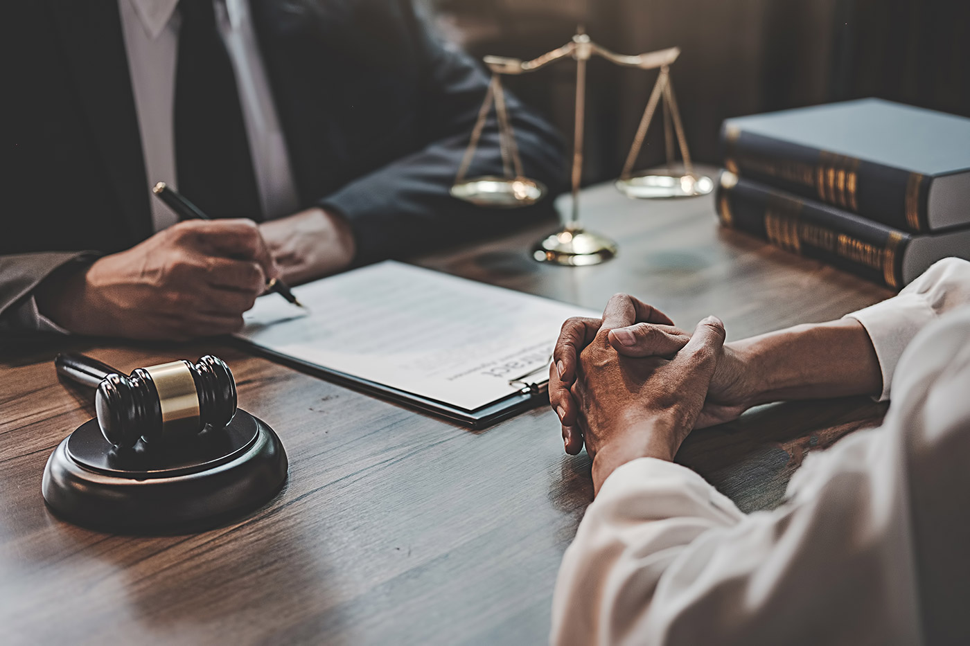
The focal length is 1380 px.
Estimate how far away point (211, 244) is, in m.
0.932
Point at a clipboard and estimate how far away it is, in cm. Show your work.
Position in the image: (417, 340)
Edge pixels: (249, 319), (551, 357)
Size in pixels = √((551 − 249)² + (357 − 319)²) = 304 px
True size ≈ 20.0 cm
Distance = focal length × true size / size in pixels = 1380 × 20.0 / 304 = 90.8 cm
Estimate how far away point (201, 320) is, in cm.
91.6
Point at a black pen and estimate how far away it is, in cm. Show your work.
Position in the image: (198, 214)
Edge pixels: (155, 185), (305, 307)
Size in pixels = √((305 − 155)² + (307 − 185)²) = 193 px
True size ≈ 13.2 cm
Distance = focal length × true size / size in pixels = 1380 × 13.2 / 193 = 94.4 cm
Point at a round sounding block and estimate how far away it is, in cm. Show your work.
Position in the image: (164, 479)
Edge pixels: (41, 489), (286, 466)
Size in pixels = √((286 − 41)² + (489 − 466)²) = 246 px
True size ≈ 12.6 cm
Distance = focal length × true size / size in pixels = 1380 × 12.6 / 246 = 70.7 cm
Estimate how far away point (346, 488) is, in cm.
73.3
